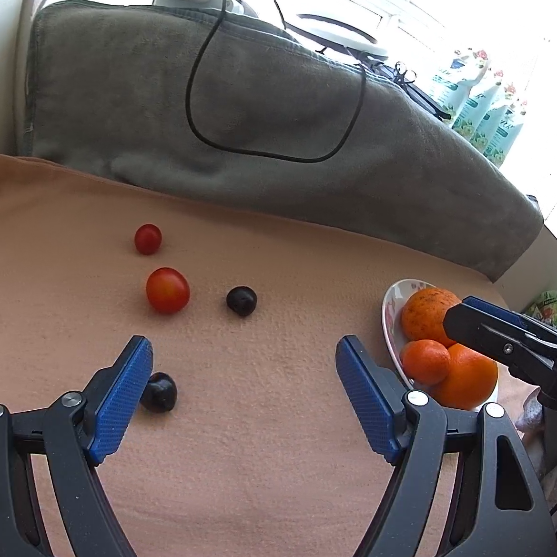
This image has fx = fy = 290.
the cloth located at (250,460) or the blanket located at (250,102) in front	The cloth
the dark fruit located at (242,301) depth (from camera)	22 centimetres
